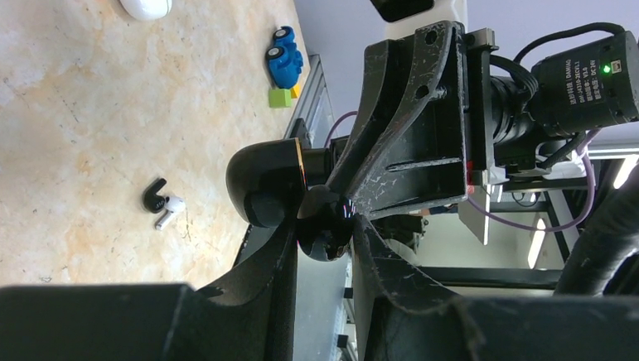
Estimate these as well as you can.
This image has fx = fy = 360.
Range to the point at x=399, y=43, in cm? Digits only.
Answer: 22.2
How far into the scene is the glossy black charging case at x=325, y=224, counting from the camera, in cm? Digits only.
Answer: 12.4
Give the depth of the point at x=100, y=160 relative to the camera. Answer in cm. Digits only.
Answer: 24.5
